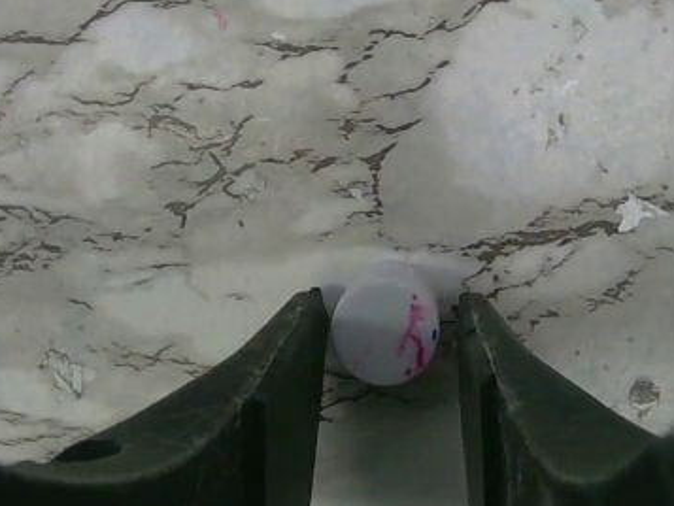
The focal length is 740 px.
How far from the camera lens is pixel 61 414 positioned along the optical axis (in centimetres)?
16.6

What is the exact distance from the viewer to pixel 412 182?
15.1 cm

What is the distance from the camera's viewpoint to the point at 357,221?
153 millimetres

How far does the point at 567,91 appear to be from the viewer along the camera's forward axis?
0.475 feet

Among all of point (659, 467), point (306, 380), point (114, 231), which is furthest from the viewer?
point (114, 231)

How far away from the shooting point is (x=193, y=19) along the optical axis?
0.15 meters

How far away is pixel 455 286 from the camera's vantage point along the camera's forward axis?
5.99 inches

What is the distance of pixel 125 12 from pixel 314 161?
0.05 metres

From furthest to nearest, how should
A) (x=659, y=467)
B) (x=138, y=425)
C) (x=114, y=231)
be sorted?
1. (x=114, y=231)
2. (x=138, y=425)
3. (x=659, y=467)

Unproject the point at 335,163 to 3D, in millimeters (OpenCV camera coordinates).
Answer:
(0, -19, 153)

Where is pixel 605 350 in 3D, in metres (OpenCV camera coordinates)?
(0.056, 0.020, 0.150)

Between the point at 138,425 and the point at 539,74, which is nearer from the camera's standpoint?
the point at 138,425

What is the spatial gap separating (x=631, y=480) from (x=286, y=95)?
0.407 ft

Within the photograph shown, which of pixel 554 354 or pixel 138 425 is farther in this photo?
pixel 554 354

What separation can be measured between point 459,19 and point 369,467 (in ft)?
0.31

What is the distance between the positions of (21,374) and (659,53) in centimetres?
14.9

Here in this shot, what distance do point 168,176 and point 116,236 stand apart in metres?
0.02

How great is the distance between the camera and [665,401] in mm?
149

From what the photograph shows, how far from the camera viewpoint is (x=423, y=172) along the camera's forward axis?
0.15m

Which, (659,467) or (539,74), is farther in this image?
(539,74)

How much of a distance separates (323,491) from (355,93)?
0.08 m

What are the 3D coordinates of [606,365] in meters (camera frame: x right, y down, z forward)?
(0.056, 0.023, 0.150)

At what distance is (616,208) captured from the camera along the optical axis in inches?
5.75
